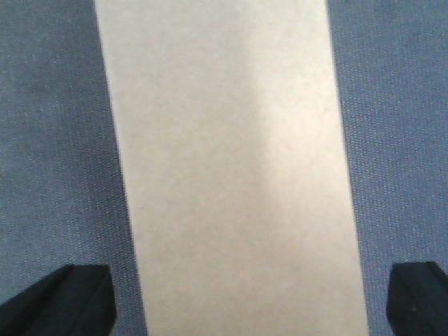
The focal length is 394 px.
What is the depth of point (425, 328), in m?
0.081
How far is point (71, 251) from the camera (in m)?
0.243
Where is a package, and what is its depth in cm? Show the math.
Position in the image: (233, 185)
Endpoints: (127, 207), (347, 177)
Span in pixels = sqrt((347 - 127)^2 + (207 - 177)^2) = 222 px
Actual span: about 5.5 cm
Depth = focal length * actual span / span in pixels = 394 * 5.5 / 222 = 9.8 cm
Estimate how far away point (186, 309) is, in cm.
9.6
